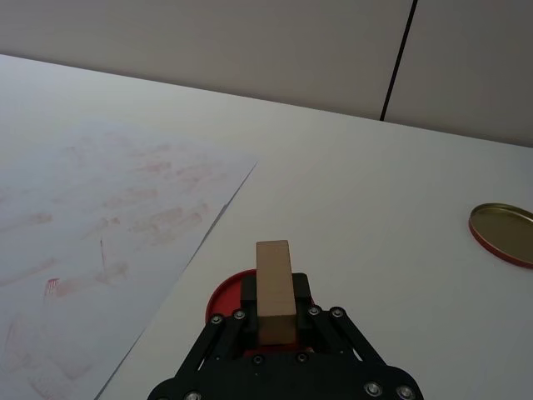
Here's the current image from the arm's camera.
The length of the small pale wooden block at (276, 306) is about 5.2 cm.
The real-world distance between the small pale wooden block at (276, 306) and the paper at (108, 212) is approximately 17.9 cm.
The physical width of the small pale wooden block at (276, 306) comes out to 1.8 cm.
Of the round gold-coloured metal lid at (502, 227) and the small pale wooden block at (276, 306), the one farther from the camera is the round gold-coloured metal lid.
